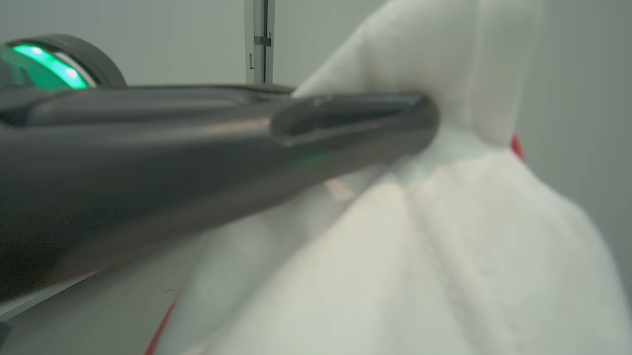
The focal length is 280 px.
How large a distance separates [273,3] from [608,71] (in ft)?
2.115

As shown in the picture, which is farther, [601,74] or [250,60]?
[250,60]

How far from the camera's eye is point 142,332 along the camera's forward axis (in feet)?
1.763

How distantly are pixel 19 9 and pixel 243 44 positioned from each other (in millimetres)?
392

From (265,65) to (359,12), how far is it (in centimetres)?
29.3

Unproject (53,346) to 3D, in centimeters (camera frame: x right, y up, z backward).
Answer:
(-49.4, -32.0, -48.6)

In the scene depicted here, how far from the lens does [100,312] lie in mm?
558

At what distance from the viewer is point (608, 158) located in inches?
17.30

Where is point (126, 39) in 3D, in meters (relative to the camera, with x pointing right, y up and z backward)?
(-0.332, 0.242, -0.466)

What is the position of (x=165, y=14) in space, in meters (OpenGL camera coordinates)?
(-0.276, 0.300, -0.492)

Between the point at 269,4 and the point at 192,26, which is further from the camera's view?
the point at 269,4

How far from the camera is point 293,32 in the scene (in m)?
0.676

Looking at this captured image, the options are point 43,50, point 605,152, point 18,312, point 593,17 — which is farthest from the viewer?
point 18,312

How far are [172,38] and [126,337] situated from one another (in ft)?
1.938

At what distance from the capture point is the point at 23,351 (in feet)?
1.532

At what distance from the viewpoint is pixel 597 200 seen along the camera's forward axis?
1.530 feet

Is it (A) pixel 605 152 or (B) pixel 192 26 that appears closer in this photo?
(A) pixel 605 152

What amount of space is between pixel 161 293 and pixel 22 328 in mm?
259

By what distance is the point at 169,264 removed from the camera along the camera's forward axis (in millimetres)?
686

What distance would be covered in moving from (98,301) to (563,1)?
0.998 meters

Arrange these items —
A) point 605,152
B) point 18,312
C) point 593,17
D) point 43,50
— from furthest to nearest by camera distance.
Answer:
point 18,312, point 605,152, point 593,17, point 43,50

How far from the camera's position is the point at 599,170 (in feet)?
1.481

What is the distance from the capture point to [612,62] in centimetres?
39.5
